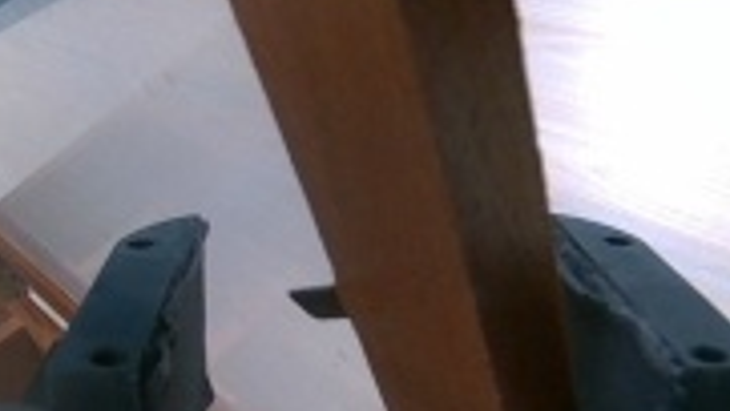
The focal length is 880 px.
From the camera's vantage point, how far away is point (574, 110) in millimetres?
375

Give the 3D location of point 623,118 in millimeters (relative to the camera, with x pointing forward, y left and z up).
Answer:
(365, -103, 35)

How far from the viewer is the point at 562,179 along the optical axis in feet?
1.122

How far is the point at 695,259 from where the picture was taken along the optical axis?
29.7 centimetres

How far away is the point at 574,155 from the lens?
35.2 cm

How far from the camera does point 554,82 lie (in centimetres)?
39.6

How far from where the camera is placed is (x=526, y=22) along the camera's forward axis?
17.37 inches

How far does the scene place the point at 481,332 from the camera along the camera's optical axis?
6.6cm

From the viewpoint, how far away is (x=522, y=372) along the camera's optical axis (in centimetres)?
7.2

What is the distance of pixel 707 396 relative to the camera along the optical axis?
0.073m
